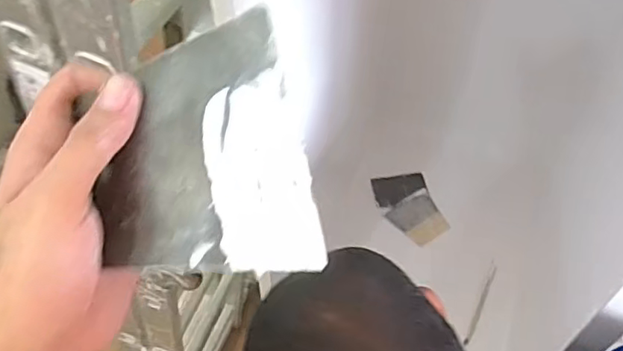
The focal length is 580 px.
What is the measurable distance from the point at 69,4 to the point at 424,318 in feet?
1.227

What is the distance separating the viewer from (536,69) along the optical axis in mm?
948

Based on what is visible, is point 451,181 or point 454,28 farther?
point 451,181

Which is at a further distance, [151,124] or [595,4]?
[595,4]

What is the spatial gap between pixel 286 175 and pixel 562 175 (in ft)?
2.821

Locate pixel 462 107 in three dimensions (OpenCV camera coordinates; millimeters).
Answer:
(285, -129, 1065)

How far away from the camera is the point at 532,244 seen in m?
1.026

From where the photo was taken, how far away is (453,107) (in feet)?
3.534

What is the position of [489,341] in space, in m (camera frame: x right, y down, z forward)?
(0.311, 0.290, 0.997)

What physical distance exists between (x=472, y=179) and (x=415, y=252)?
0.591ft

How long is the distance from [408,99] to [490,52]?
191 mm

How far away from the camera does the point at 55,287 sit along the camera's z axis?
229mm

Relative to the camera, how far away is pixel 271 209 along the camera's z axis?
232mm

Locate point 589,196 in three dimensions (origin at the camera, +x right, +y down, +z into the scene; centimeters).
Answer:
(46.5, 3.5, 93.3)

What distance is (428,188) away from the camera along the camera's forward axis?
1.162m

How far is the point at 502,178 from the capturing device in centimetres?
105.3

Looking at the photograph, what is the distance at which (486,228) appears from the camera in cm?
108.6

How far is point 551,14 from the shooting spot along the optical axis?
2.914 feet

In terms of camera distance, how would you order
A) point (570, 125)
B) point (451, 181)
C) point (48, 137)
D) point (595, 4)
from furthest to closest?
1. point (451, 181)
2. point (570, 125)
3. point (595, 4)
4. point (48, 137)

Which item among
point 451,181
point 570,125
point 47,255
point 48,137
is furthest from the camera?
point 451,181

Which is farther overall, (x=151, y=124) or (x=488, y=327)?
(x=488, y=327)

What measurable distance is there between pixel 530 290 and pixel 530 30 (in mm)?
460

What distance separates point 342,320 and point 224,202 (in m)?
0.216
